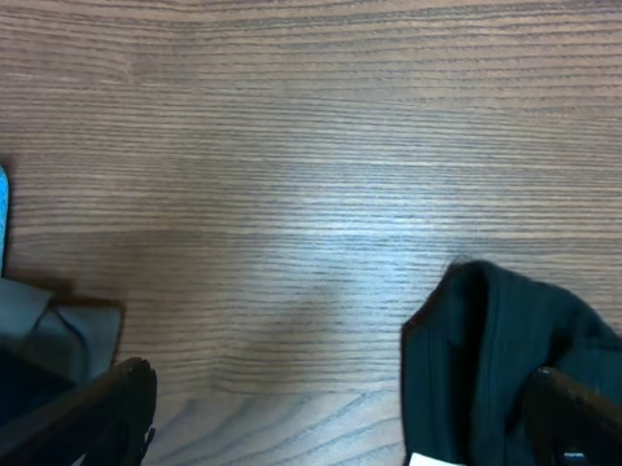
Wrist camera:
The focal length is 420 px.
How much distance separates the camera from the point at [156, 136]?
[a] 3 in
[b] 4 in
[c] 9 in
[d] 6 in
-> c
distance camera the point at [183, 421]
[a] 14 in
[b] 9 in
-> b
What's the z-distance of the point at [44, 141] from the camera?
[a] 21 in
[b] 14 in
[c] 6 in
[d] 9 in
-> d
What is the true 3D distance from the point at [13, 322] to the point at [44, 141]?
[a] 25 in
[b] 4 in
[c] 14 in
[d] 7 in
-> b
In terms of distance to the camera, which is greater: the point at [13, 322] or the point at [474, 86]?
[a] the point at [13, 322]
[b] the point at [474, 86]
-> b
